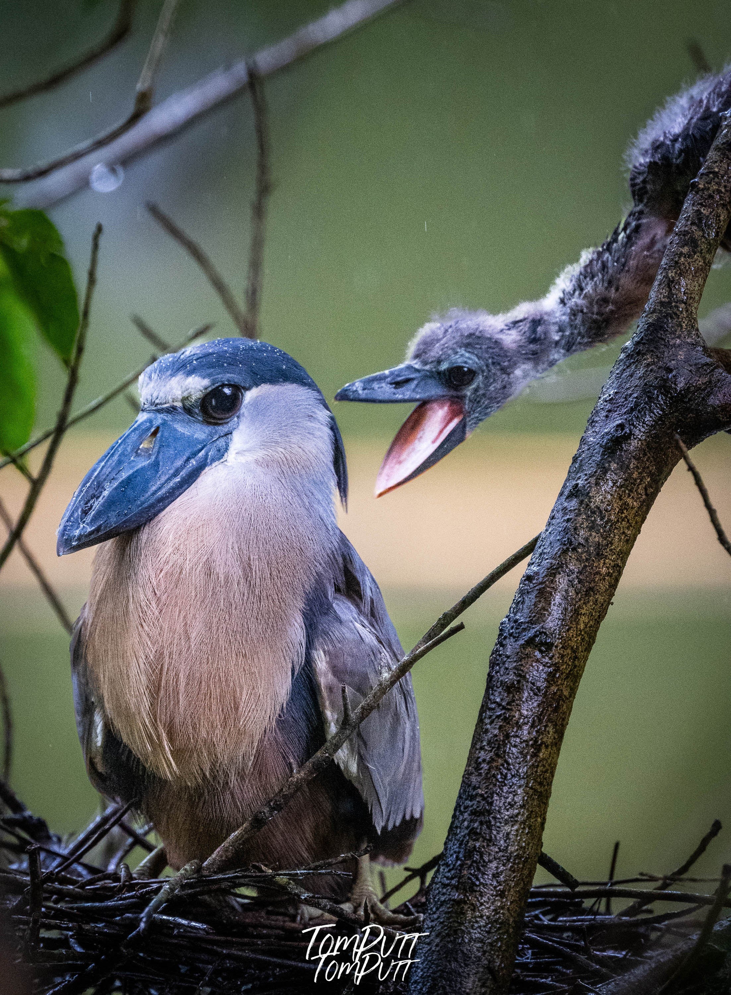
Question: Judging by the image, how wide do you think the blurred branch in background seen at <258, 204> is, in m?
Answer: That'd be about 0.007 m.

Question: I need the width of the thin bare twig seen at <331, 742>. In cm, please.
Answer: Best guess: 0.5 cm.

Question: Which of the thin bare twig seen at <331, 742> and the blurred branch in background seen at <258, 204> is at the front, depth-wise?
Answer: The thin bare twig is nearer the lens.

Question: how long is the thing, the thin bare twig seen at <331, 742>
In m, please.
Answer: around 0.228 m

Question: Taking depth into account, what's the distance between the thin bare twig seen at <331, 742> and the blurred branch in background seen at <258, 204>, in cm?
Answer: I'd say 28.0 cm.

